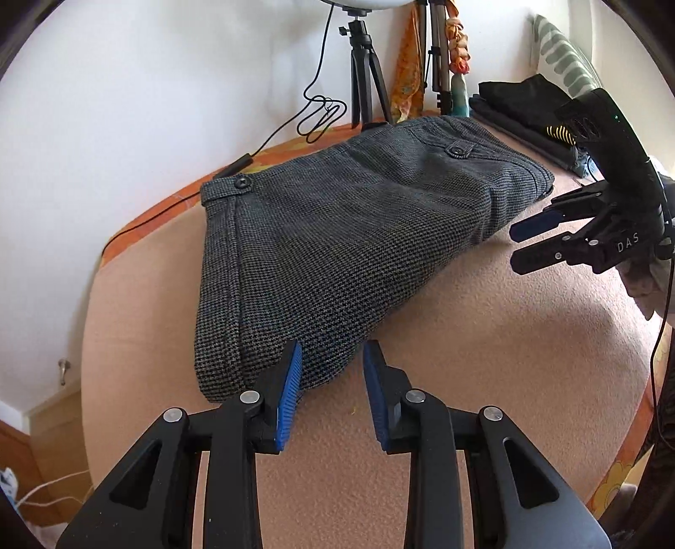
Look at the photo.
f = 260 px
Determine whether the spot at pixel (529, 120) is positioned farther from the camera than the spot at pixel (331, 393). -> Yes.
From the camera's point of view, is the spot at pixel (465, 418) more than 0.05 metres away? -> Yes.
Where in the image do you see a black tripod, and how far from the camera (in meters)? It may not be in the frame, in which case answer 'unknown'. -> (364, 80), 0.299 metres
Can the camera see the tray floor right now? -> No.
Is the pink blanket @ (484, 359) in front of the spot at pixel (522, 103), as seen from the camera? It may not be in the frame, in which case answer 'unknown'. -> Yes.
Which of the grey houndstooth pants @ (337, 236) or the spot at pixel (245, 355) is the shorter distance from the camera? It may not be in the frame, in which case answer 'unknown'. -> The spot at pixel (245, 355).
